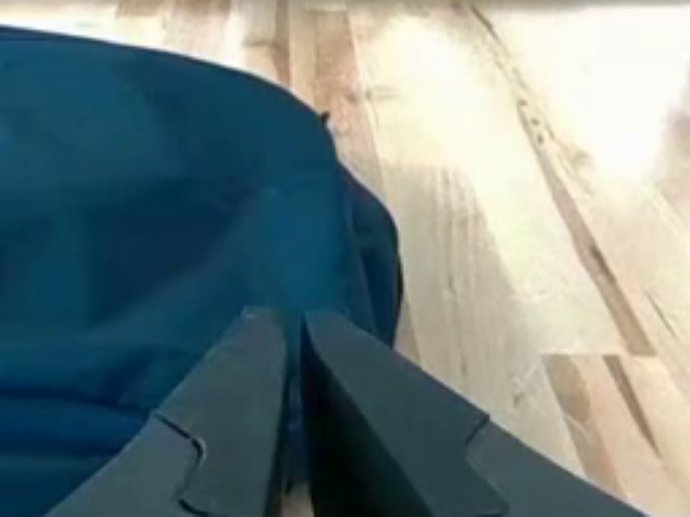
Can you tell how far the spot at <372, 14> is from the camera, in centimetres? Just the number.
65.4
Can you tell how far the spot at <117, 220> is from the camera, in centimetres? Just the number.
27.3
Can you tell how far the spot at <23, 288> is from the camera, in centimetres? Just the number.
24.9
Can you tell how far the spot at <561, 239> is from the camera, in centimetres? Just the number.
39.7
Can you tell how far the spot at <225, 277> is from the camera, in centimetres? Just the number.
27.3
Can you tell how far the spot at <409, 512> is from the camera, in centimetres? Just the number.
6.9
